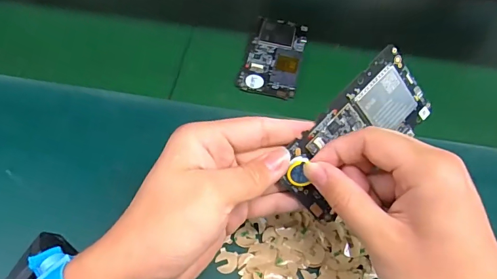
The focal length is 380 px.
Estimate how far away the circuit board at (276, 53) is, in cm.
44.9
